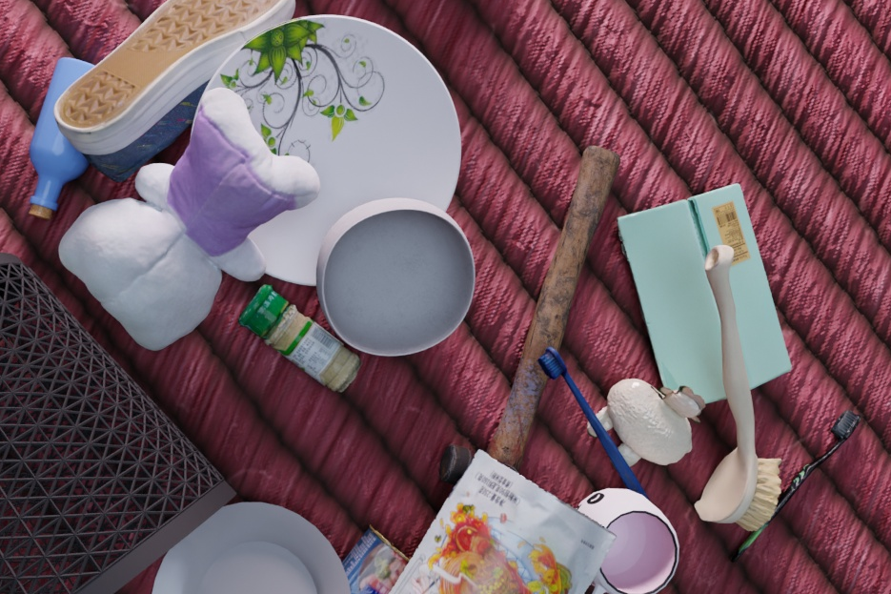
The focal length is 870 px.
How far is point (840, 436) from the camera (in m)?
0.814
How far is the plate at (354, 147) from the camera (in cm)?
74.8
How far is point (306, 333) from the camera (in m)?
0.725
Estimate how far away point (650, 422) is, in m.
0.755
